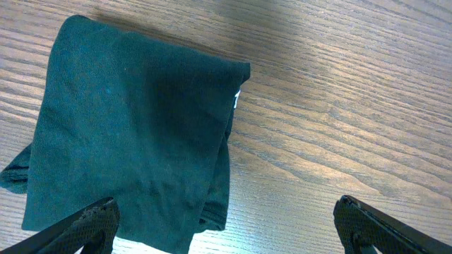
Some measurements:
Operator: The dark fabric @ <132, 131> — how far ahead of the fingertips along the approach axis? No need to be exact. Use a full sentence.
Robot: Measured along the approach axis, the fingertips are short of the dark fabric @ <132, 131> by 9 cm.
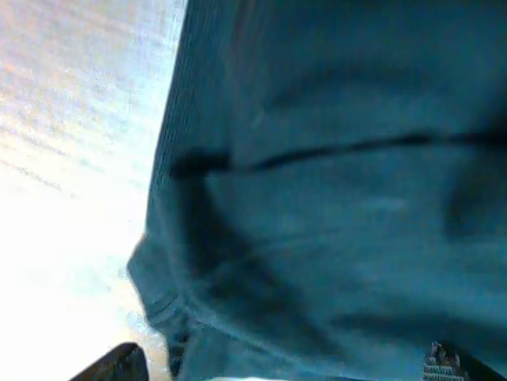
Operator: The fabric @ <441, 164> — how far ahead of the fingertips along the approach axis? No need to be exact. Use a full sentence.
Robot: Measured along the approach axis, the fingertips are short of the fabric @ <441, 164> by 4 cm.
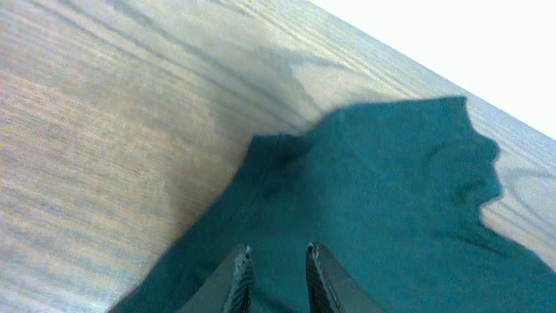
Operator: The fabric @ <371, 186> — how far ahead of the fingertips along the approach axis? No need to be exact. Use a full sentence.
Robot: Measured along the approach axis, the fingertips are short of the fabric @ <371, 186> by 14 cm.
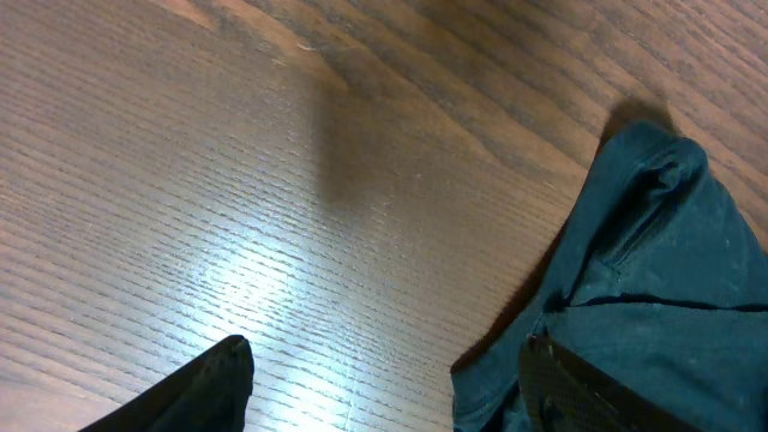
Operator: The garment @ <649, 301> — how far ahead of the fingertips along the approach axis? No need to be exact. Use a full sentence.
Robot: Measured along the approach axis, the fingertips are short of the garment @ <649, 301> by 10 cm.
